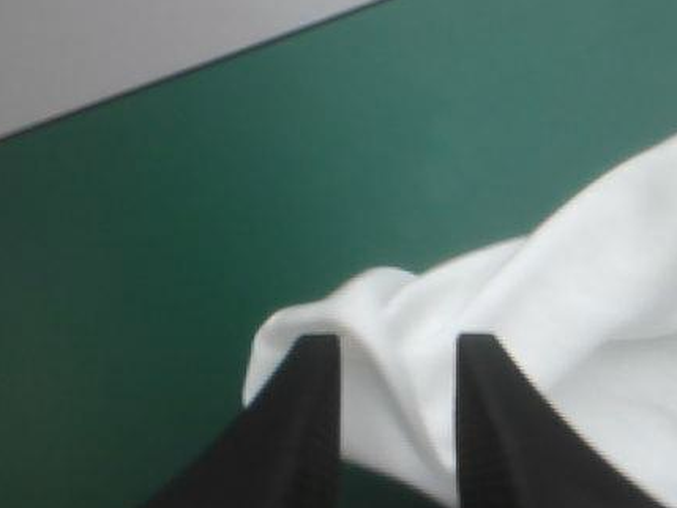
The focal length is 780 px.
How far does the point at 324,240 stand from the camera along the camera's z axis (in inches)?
10.38

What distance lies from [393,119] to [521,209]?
0.058 metres

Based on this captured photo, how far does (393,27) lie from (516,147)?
7.2 cm

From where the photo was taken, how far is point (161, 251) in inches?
10.78

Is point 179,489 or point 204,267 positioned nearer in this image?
point 179,489

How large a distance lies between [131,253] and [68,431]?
2.36 inches

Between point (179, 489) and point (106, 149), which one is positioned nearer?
point (179, 489)

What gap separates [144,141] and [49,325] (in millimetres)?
73

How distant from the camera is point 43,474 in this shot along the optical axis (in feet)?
0.819

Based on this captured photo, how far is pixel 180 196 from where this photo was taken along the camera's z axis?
282mm

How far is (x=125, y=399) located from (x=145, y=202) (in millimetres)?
70

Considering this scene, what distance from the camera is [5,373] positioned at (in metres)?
0.266

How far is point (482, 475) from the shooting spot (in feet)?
0.312

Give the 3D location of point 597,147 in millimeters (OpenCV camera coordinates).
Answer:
(87, -36, 257)

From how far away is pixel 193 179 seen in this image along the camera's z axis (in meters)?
0.284

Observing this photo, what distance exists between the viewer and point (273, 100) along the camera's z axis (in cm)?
29.1

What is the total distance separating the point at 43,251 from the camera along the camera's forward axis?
283mm

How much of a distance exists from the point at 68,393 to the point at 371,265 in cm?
10.3

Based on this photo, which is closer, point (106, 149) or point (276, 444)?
point (276, 444)

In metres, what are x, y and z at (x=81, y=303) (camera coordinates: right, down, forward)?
(-0.085, 0.016, 0.271)

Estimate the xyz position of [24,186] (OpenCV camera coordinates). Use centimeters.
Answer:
(-11.4, -2.5, 29.6)
